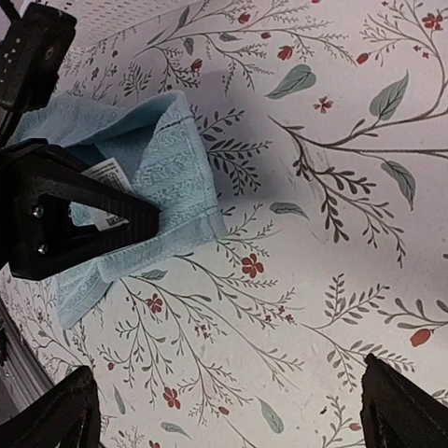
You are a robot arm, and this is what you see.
Prompt: How much farther forward along the gripper's pointing direction is the white care label than the fingertips?
A) 11 inches
B) 8 inches
C) 5 inches
D) 3 inches
Response: D)

Prompt: How much farther forward along the gripper's pointing direction is the white perforated plastic basket @ (101, 18) than the fingertips?
A) 8 inches
B) 19 inches
C) 12 inches
D) 29 inches
Response: C)

Prompt: How much farther forward along the gripper's pointing direction is the pale blue terry towel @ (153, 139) than the fingertips?
A) 4 inches
B) 9 inches
Response: A)

